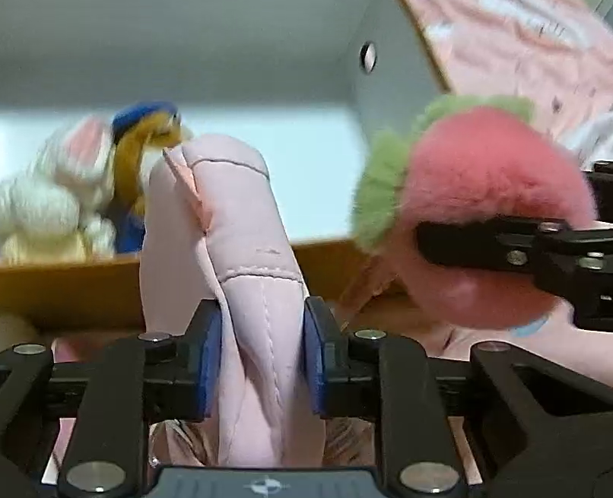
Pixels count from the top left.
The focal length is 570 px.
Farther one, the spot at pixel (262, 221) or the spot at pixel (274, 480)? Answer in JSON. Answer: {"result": "spot at pixel (262, 221)"}
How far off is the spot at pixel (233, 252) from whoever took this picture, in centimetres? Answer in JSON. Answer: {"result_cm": 14.1}
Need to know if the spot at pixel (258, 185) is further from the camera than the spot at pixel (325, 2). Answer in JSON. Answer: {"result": false}
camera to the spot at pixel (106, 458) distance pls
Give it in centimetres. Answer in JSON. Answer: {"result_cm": 6.6}
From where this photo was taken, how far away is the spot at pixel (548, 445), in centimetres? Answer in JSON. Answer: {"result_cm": 6.8}
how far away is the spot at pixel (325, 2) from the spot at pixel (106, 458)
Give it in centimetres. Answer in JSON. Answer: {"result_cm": 38.6}
